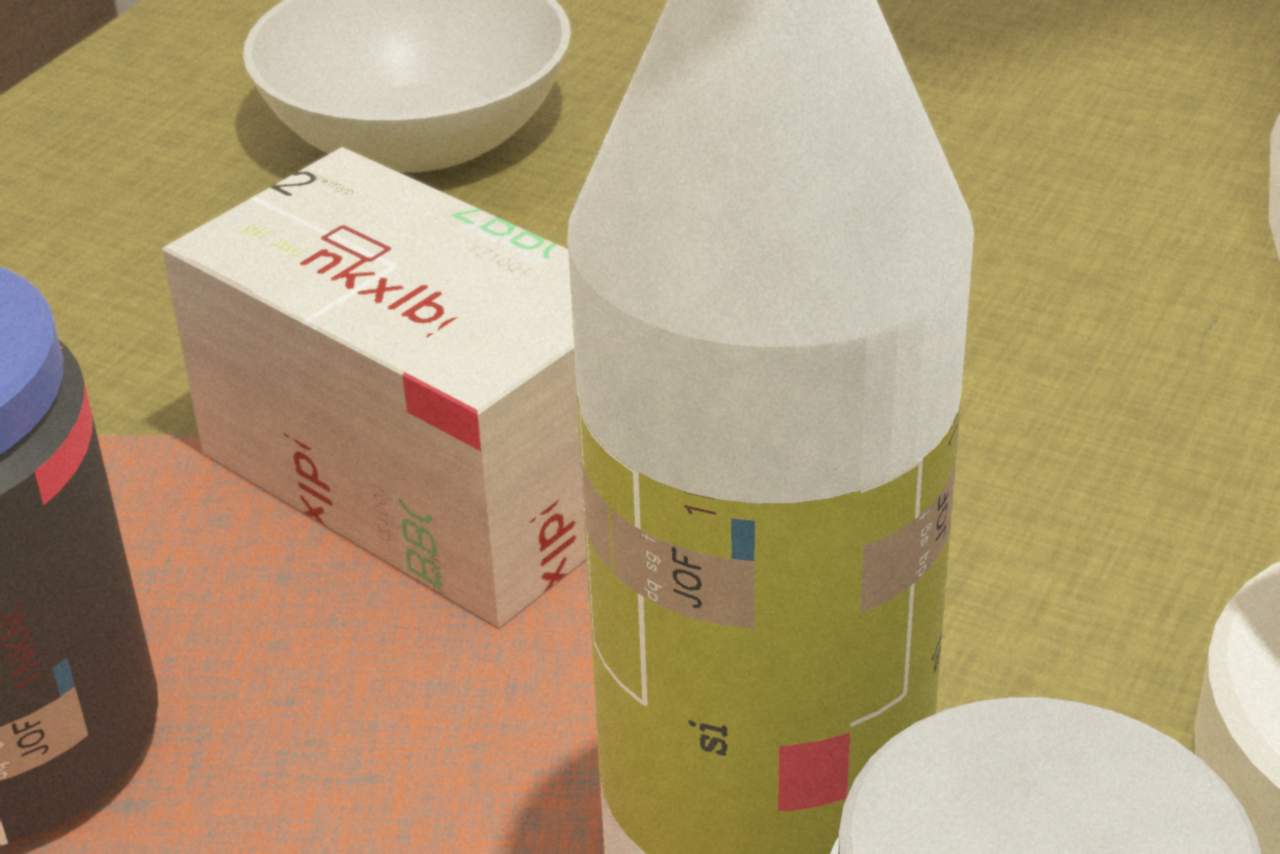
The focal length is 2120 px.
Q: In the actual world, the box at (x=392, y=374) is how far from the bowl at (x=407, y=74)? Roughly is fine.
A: Around 295 millimetres.
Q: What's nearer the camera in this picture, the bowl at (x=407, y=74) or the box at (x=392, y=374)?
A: The box.
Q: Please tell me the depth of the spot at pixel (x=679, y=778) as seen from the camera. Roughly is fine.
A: Around 443 millimetres.
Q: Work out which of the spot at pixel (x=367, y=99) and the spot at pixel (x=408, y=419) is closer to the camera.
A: The spot at pixel (x=408, y=419).
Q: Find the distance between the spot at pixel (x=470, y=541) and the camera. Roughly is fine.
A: Around 569 millimetres.
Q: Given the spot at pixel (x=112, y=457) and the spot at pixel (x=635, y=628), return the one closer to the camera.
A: The spot at pixel (x=635, y=628).
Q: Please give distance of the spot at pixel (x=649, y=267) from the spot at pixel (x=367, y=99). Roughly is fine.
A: Around 462 millimetres.
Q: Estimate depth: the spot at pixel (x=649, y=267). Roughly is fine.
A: Around 372 millimetres.
